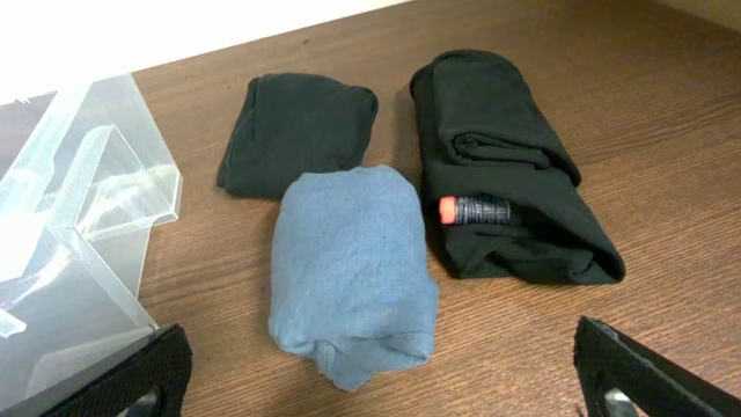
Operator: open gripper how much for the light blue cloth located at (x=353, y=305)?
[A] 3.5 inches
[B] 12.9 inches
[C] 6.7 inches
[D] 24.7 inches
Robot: A
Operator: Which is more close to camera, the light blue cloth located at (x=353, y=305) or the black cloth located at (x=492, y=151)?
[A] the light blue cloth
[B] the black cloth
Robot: A
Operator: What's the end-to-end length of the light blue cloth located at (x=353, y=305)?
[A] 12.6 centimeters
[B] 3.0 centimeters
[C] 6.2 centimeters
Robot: A
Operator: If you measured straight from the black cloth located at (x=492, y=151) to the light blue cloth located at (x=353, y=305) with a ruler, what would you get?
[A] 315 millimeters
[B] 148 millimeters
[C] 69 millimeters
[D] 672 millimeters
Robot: B
